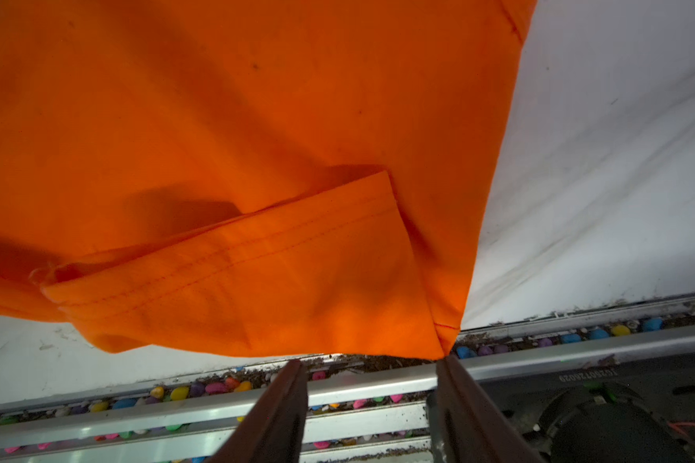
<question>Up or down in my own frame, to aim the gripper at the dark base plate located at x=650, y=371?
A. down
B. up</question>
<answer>A</answer>
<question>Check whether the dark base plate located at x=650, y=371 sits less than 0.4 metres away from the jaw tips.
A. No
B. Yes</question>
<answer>B</answer>
